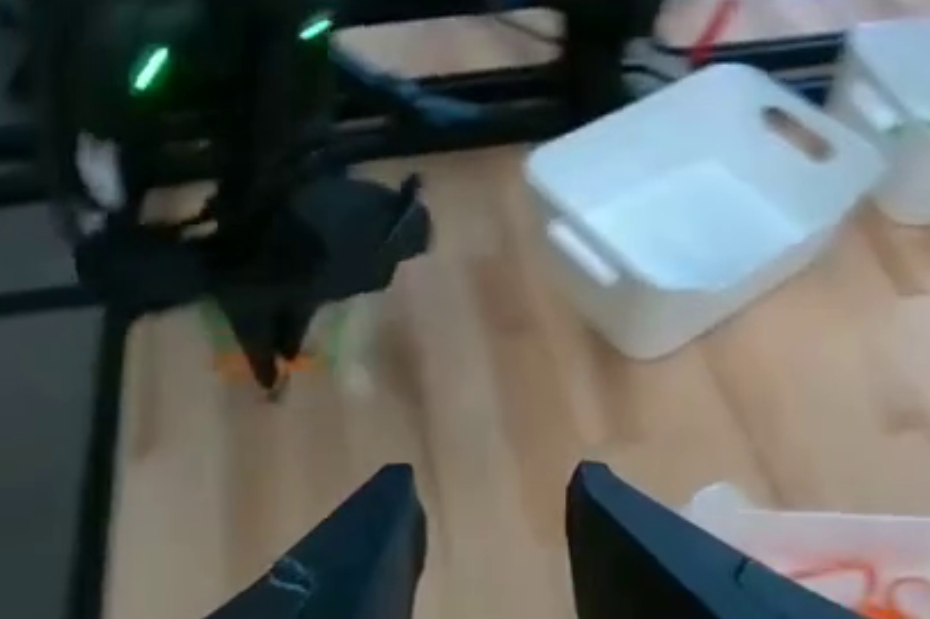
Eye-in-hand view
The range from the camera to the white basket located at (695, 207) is 54.9cm.
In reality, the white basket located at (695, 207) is 20.9cm wide.
